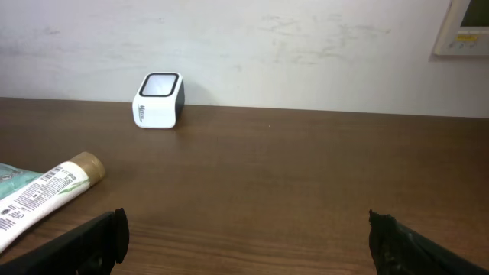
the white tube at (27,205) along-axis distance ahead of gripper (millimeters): 156
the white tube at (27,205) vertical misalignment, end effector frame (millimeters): down by 123
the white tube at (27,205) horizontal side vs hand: left
